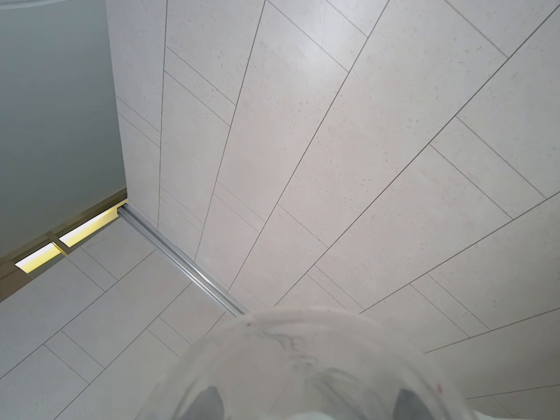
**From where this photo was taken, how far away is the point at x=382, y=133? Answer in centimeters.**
34.8 cm

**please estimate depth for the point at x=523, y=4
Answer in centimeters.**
23.6 cm

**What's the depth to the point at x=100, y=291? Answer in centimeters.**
73.2 cm

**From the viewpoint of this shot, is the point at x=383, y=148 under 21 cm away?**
no

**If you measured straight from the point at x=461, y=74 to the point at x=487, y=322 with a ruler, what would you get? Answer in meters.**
0.326 m

